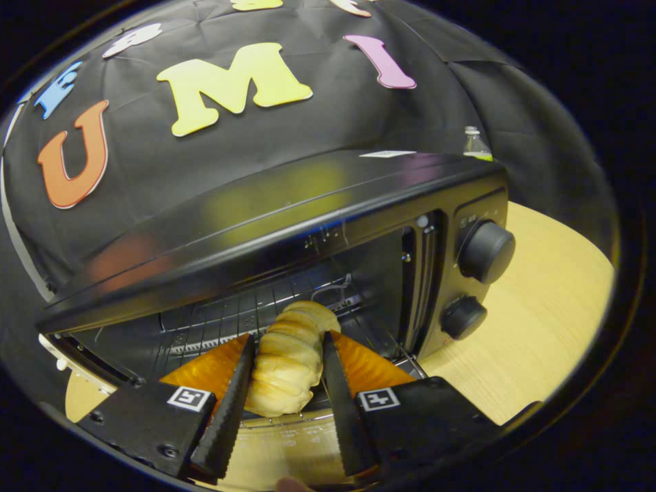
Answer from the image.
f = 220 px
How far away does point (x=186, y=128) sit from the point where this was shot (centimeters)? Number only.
32.4
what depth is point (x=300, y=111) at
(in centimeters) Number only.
39.9
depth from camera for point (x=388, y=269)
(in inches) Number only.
4.9
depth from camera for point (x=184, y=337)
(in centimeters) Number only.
17.9
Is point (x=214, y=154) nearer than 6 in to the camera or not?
No.
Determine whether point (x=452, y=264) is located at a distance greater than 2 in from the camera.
Yes.
